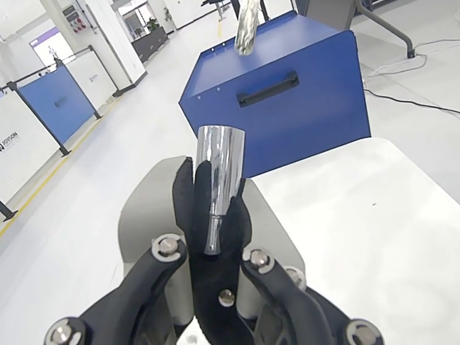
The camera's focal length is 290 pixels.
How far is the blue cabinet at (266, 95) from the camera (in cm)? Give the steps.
Physical span ≈ 40.4 cm
Opposite edges: (188, 122), (358, 64)
Apparent span = √((358 - 188)² + (122 - 64)²) = 180 px
Distance = focal length · physical span / apparent span = 290 · 40.4 / 180 = 65.1 cm
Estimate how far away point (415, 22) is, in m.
2.67
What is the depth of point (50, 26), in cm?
520.2
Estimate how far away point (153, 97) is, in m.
4.73
